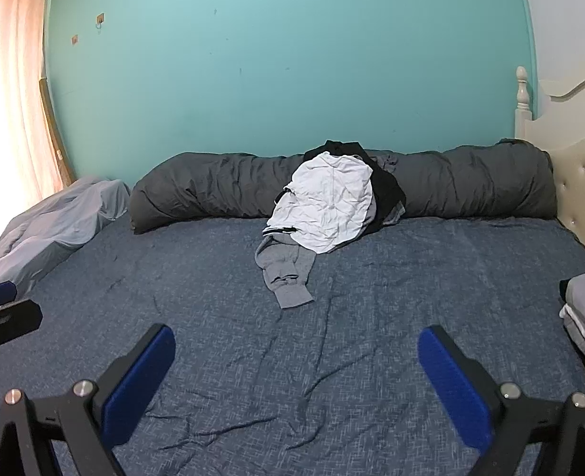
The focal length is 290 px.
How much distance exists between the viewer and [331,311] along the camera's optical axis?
654 mm

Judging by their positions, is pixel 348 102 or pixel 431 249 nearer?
pixel 431 249

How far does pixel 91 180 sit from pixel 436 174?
1.855 metres

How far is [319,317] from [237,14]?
1338 mm

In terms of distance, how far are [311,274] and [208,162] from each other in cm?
71.7

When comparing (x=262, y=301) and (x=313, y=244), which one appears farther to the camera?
(x=313, y=244)

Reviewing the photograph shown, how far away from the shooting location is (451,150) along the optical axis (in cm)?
102.1

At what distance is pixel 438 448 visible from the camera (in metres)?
0.322

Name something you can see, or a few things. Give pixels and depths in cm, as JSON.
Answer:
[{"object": "ribbed cuff", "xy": [292, 295], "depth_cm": 71.4}, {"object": "crumpled white garment", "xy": [326, 212], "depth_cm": 96.1}]

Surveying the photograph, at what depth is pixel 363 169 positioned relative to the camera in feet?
3.189

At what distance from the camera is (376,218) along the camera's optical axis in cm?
94.5

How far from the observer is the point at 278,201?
1.080m

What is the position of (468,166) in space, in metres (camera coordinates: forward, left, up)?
(0.902, -0.638, 0.262)

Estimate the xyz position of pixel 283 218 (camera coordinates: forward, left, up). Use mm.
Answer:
(1020, 31, 69)

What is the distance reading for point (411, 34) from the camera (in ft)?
3.156

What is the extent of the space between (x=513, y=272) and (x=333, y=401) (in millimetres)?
609

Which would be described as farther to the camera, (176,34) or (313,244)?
(176,34)

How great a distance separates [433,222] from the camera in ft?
3.068
